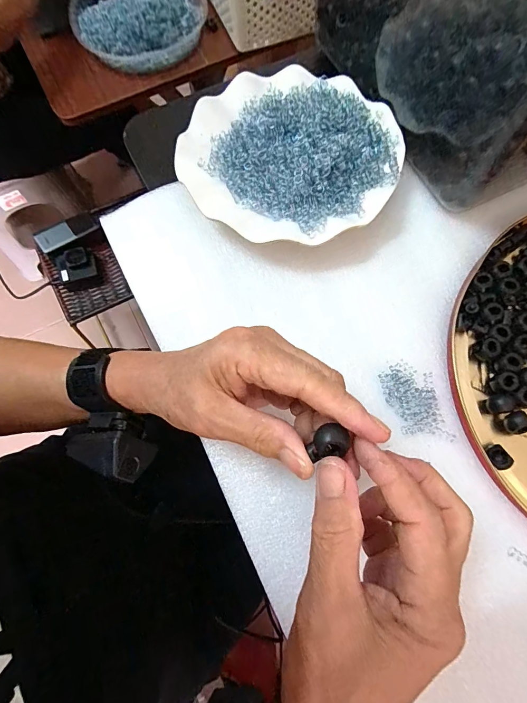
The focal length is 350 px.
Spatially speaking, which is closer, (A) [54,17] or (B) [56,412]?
(B) [56,412]

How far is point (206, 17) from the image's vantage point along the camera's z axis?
27.28 inches

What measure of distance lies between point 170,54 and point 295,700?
0.883 metres

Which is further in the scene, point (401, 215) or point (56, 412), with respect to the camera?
point (401, 215)

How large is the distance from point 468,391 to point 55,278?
81.4cm

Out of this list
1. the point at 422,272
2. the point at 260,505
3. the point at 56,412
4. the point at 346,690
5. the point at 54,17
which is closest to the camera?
the point at 346,690

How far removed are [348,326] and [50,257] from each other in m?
0.716

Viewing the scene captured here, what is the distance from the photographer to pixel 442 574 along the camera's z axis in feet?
0.427

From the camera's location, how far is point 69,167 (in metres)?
0.908

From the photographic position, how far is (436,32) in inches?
10.06

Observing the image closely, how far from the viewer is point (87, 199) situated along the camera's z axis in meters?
1.023

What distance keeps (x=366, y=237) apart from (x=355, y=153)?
2.57 inches

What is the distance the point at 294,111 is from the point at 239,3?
0.499 m

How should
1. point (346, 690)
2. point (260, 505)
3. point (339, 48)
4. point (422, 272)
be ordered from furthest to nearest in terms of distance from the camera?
1. point (339, 48)
2. point (422, 272)
3. point (260, 505)
4. point (346, 690)

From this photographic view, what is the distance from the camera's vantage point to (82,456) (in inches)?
9.65

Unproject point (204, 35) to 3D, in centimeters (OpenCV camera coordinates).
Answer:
(-10.5, -57.0, 69.4)

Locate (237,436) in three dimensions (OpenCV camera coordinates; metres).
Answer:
(-0.013, 0.046, 0.178)

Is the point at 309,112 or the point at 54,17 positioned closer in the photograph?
the point at 309,112

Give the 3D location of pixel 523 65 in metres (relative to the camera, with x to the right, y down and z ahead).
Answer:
(0.151, -0.163, 0.211)

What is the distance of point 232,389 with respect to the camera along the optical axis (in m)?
0.184

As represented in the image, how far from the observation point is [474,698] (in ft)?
0.642

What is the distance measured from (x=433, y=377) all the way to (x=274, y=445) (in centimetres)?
15.8

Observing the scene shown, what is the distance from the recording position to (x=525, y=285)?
274 millimetres
